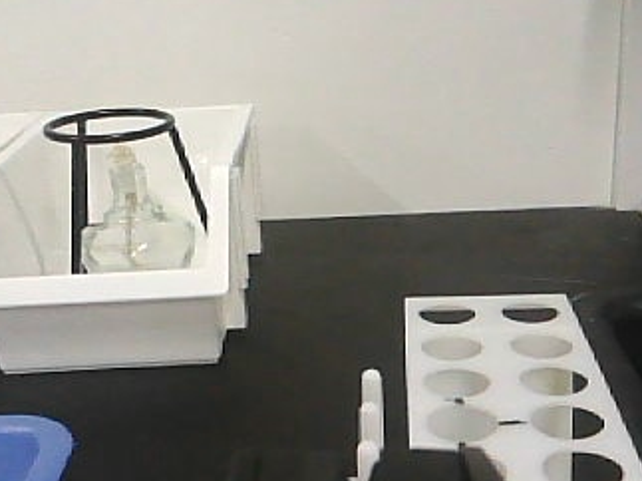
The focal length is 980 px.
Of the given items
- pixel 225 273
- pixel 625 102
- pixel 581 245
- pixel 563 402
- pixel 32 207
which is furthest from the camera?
pixel 625 102

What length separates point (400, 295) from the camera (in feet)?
2.189

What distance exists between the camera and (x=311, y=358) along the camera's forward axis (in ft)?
1.909

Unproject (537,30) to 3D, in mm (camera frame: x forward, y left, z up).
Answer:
(774, -170, 164)

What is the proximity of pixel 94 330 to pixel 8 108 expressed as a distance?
0.313 metres

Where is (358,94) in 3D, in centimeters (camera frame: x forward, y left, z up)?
(79.7, -3.1, 11.7)

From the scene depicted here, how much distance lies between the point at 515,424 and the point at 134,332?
12.15 inches

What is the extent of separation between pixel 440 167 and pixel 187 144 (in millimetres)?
210

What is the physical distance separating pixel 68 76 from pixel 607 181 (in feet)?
1.459

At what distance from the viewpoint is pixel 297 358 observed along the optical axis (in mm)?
583

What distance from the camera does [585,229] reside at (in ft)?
2.510

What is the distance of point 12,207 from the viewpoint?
24.95 inches

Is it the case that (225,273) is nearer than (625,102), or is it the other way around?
(225,273)

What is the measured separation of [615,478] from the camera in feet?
0.979

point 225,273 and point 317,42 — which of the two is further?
point 317,42

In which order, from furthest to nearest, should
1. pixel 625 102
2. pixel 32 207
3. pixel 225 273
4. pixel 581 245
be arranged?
1. pixel 625 102
2. pixel 581 245
3. pixel 32 207
4. pixel 225 273

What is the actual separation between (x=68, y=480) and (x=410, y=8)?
457 mm

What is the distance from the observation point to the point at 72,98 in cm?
80.9

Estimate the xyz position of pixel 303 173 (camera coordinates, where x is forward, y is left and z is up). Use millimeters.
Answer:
(822, 14, 55)

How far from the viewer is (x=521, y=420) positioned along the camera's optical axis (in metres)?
0.319

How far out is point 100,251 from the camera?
62.0cm

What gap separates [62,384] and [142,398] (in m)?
0.053

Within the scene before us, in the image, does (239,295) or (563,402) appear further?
(239,295)
